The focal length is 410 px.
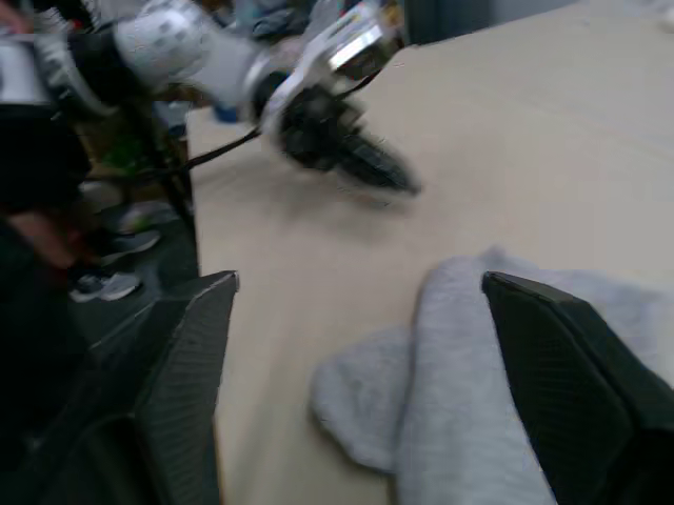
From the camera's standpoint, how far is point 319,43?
0.947 feet

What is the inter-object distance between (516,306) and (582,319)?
17mm

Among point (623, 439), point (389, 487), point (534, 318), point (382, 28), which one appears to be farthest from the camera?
point (382, 28)

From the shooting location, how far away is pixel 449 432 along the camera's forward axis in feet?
0.589

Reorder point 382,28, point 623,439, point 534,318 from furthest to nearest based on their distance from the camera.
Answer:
point 382,28
point 534,318
point 623,439

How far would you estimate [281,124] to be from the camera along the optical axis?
31.0 cm

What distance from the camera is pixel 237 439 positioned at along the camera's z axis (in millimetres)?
212

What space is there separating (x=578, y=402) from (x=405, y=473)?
5.19 inches

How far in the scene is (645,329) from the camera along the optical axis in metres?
0.207

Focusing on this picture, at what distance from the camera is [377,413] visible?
20.2 centimetres

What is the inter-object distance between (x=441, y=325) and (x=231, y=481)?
132mm

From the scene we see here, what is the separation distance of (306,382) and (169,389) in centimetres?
17.6

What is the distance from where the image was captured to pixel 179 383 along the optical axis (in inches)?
2.54

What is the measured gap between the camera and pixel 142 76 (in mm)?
314

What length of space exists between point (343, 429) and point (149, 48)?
29.1 centimetres

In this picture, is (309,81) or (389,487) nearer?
(389,487)

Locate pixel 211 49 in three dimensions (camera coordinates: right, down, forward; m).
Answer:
(-0.097, -0.154, 0.316)

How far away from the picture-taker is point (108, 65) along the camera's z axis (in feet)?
1.009

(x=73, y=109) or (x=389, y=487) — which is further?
(x=73, y=109)

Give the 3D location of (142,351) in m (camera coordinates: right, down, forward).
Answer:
(-0.030, 0.016, 0.062)

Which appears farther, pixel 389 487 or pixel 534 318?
pixel 389 487

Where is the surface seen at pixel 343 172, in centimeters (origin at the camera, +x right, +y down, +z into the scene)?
(0.5, -5.8, 30.9)

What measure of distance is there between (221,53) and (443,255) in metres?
0.231
